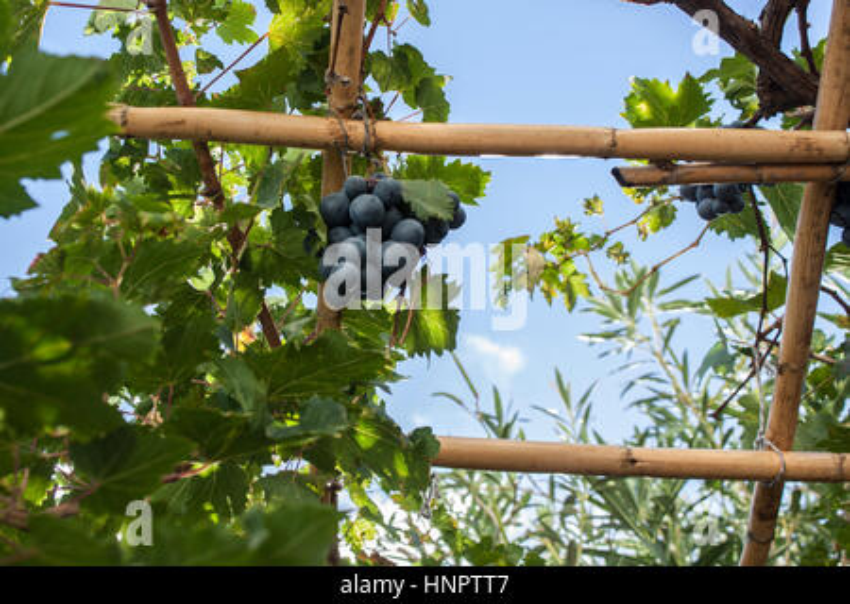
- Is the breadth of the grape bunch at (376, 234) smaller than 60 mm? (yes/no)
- No.
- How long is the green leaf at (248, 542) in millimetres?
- The overall length of the green leaf at (248, 542) works out to 113 mm.
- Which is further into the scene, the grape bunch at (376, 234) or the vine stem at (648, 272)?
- In this photo, of the grape bunch at (376, 234) and the vine stem at (648, 272), the more distant one is the vine stem.
